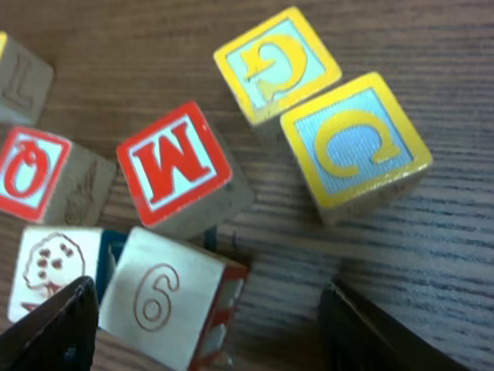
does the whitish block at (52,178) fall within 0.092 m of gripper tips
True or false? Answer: true
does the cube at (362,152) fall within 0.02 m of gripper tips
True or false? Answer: false
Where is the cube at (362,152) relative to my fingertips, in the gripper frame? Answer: right 0.041 m, up 0.032 m, forward 0.019 m
